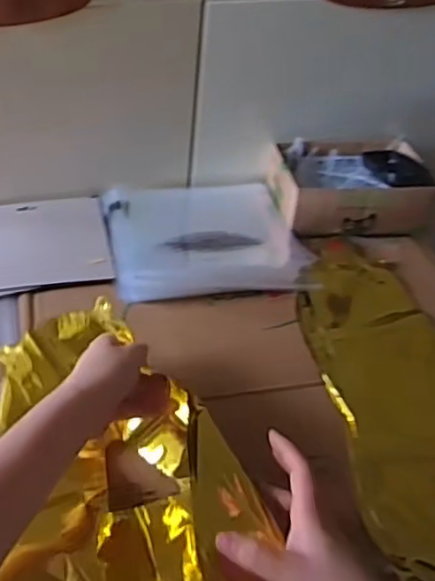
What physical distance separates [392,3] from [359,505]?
578 mm

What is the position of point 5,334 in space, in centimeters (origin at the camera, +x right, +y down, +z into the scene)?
(-23.2, 4.7, 65.6)

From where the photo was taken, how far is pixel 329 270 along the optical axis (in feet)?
2.63

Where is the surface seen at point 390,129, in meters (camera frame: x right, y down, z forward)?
(0.251, -0.243, 0.961)

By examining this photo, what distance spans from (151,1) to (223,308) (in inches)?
14.50

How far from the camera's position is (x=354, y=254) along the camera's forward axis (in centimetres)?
82.4

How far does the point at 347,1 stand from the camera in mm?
760

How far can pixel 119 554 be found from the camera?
0.50m

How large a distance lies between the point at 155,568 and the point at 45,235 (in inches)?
17.25

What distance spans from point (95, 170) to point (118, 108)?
0.310ft

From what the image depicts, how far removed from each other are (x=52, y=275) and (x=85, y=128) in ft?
0.69

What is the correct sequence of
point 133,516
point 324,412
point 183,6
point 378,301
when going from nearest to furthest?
point 133,516, point 324,412, point 183,6, point 378,301

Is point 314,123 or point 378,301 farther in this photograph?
point 314,123

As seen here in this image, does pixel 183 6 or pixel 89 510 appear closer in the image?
pixel 89 510

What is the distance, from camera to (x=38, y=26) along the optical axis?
2.294 feet

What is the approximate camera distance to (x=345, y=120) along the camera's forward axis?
37.99 inches

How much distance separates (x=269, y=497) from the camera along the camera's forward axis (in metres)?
0.53

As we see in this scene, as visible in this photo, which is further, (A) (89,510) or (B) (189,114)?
(B) (189,114)

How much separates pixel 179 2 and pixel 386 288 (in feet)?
1.40

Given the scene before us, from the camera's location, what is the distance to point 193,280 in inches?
29.24

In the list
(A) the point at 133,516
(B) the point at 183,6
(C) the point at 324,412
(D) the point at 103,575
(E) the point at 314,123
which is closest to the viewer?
(D) the point at 103,575

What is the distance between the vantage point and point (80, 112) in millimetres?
786

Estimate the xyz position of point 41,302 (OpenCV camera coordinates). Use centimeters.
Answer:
(-20.7, 1.3, 70.4)
